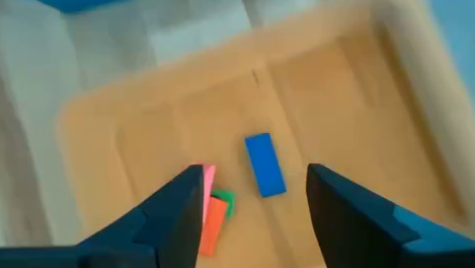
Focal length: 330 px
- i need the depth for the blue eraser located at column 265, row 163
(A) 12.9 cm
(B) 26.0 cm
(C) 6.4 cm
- (B)
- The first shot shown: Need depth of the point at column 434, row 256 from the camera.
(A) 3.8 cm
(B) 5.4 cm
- (B)
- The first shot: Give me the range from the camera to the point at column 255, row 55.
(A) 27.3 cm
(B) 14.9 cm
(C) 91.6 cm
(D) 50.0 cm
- (A)
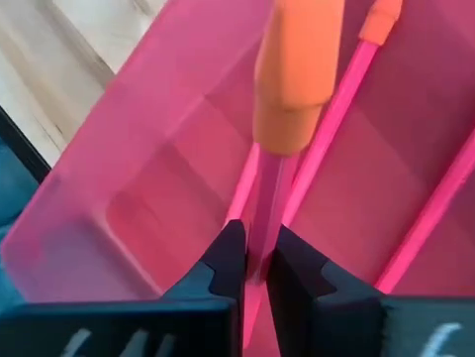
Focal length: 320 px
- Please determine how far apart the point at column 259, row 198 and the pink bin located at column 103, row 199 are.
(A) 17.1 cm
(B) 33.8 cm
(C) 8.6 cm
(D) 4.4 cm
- (A)
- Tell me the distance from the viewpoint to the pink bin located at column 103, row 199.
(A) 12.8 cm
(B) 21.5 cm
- (B)
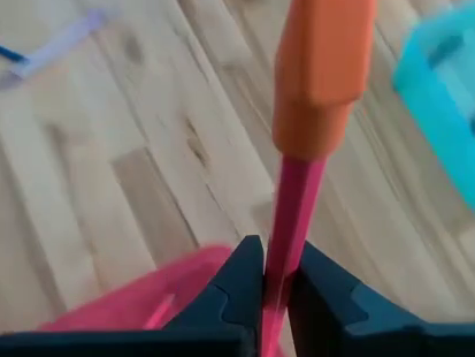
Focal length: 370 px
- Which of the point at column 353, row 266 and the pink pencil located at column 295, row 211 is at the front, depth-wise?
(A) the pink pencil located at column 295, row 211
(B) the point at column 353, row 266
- (A)
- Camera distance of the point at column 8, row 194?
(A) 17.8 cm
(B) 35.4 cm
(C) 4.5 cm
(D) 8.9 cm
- (B)
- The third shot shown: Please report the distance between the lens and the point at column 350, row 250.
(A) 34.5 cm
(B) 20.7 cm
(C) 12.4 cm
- (A)
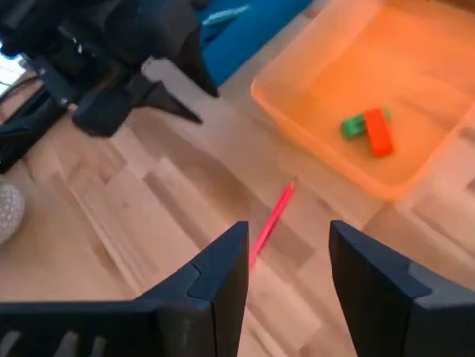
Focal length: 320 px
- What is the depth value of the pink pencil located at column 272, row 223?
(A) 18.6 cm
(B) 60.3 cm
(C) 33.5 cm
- (C)
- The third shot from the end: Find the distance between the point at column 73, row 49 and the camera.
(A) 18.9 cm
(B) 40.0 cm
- (A)
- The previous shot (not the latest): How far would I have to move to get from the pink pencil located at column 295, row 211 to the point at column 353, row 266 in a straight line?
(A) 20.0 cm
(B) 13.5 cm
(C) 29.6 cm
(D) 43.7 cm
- (C)
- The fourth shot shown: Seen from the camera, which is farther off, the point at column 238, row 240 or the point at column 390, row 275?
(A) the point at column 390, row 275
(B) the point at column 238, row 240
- (B)
